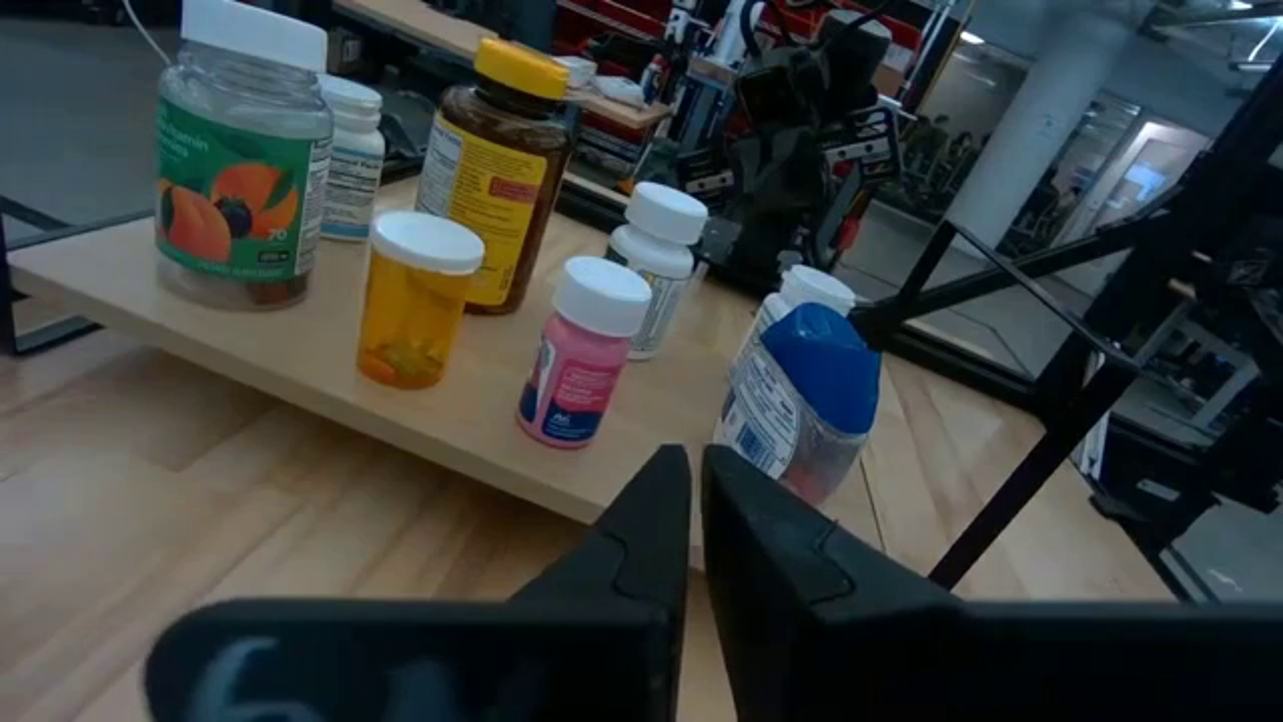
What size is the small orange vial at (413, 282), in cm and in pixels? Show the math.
True span ≈ 7.6 cm
Opposite edges: (381, 382), (436, 216)
Apparent span = √((436 - 381)² + (382 - 216)²) = 175 px
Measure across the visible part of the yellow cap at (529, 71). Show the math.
True span ≈ 4.4 cm
Opposite edges: (478, 54), (565, 83)
Apparent span = √((565 - 478)² + (83 - 54)²) = 92 px
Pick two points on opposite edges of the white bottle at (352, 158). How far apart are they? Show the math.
True span ≈ 8.7 cm
Opposite edges: (352, 83), (352, 241)
Apparent span = 241 - 83 = 158 px
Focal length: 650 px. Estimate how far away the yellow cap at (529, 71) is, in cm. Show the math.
Depth = focal length · true span / apparent span = 650 · 4.4 / 92 = 31.1 cm
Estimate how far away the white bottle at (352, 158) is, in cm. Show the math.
Depth = focal length · true span / apparent span = 650 · 8.7 / 158 = 35.8 cm
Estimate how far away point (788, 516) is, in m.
0.077
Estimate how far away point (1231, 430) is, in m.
0.737
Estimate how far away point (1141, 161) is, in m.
4.285
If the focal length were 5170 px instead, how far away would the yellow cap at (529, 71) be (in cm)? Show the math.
Depth = focal length · true span / apparent span = 5170 · 4.4 / 92 = 247.3 cm
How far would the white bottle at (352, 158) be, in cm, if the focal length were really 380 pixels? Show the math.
Depth = focal length · true span / apparent span = 380 · 8.7 / 158 = 20.9 cm
